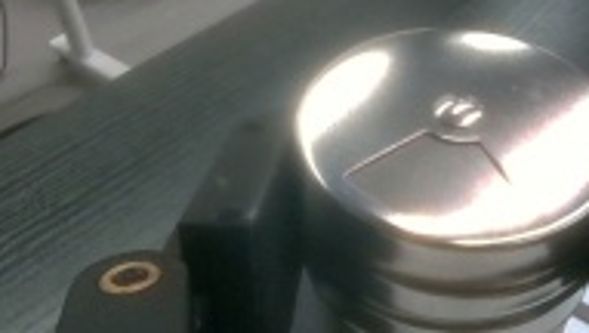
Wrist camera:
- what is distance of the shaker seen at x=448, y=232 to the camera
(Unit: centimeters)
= 6.7
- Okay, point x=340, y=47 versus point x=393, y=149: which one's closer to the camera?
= point x=393, y=149
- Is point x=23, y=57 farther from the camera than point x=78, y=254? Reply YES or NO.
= YES
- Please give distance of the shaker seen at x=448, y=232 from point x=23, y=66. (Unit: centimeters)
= 209.4
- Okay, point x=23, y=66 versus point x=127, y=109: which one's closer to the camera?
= point x=127, y=109
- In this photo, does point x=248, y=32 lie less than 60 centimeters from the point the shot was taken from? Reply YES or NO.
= YES
